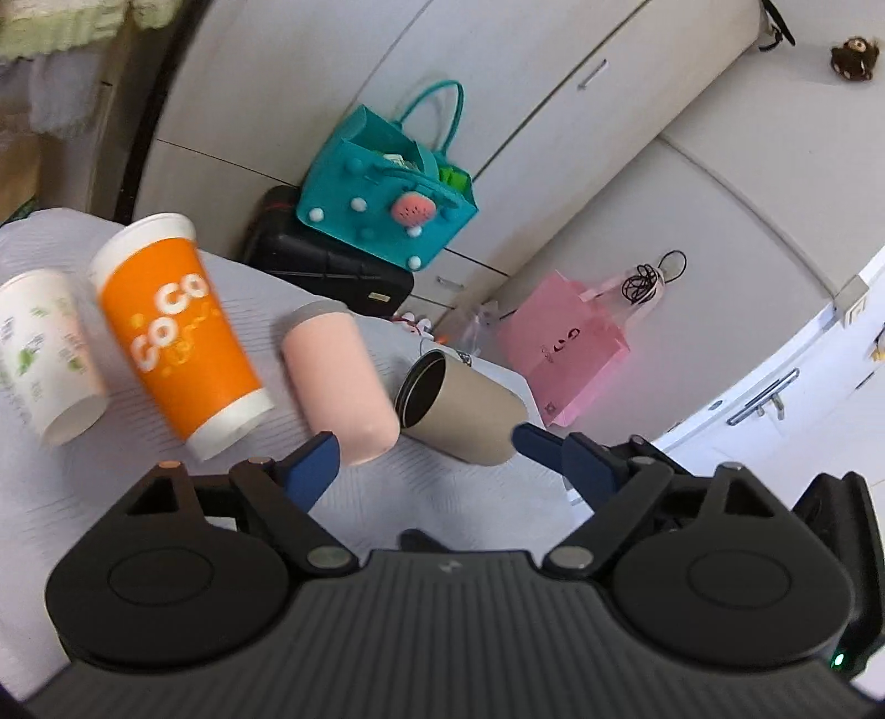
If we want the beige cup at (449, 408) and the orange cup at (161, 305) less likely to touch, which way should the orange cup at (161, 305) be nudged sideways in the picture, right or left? Left.
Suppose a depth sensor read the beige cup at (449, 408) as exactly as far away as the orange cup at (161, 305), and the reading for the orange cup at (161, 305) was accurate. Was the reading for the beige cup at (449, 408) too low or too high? Too low.
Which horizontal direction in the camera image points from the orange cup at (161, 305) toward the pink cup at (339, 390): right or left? Right.
